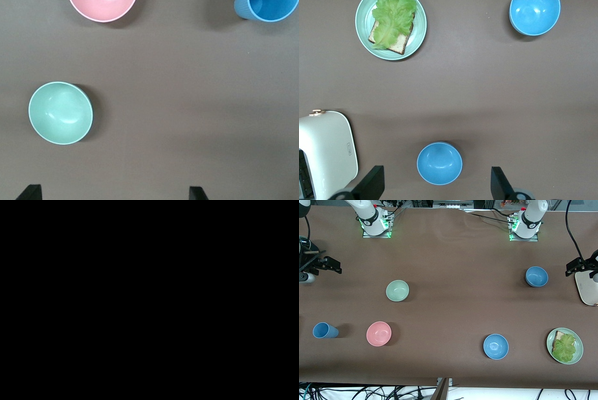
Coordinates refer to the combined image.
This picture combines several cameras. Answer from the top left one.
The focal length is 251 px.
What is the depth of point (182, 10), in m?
0.506
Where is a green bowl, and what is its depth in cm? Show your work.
Position in the image: (59, 112)
Edges: (28, 113), (92, 113)
Span in the image = 92 - 28 = 64 px
True span ~ 13.3 cm
Depth = focal length * true span / span in the image = 251 * 13.3 / 64 = 52.2 cm
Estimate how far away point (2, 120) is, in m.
0.585
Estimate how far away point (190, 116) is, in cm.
55.7
